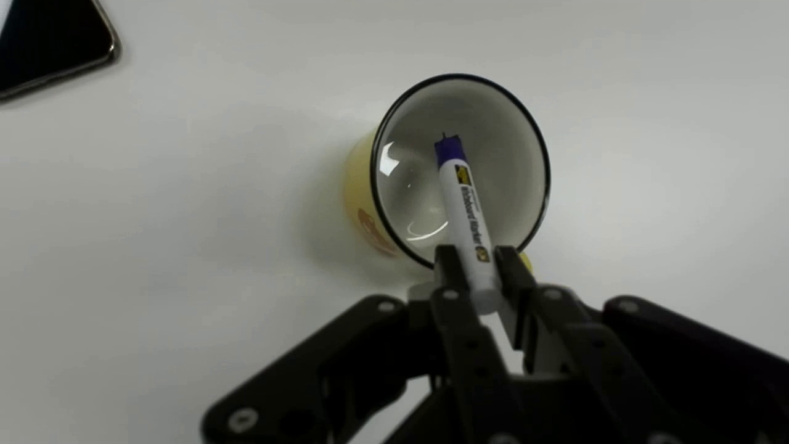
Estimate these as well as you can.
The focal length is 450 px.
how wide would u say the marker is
approx. 0.014 m
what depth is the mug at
approx. 0.231 m
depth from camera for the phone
approx. 0.232 m
